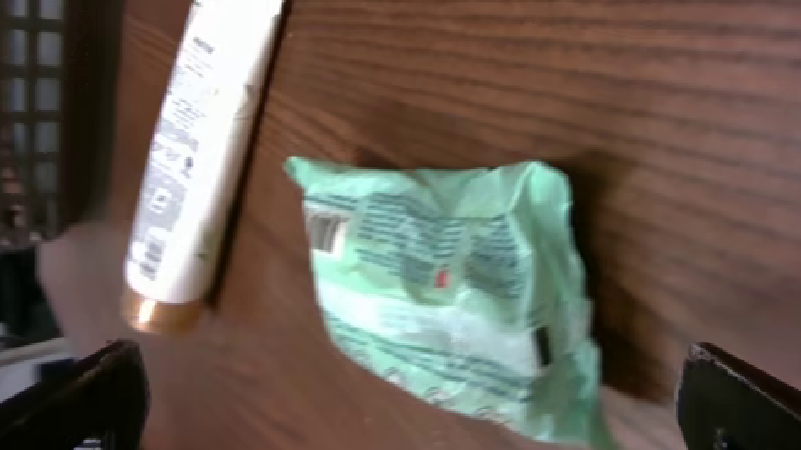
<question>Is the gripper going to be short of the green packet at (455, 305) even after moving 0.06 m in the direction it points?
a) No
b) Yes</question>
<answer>a) No</answer>
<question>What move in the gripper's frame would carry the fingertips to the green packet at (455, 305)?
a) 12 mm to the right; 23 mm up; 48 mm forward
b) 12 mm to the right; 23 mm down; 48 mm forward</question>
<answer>b) 12 mm to the right; 23 mm down; 48 mm forward</answer>
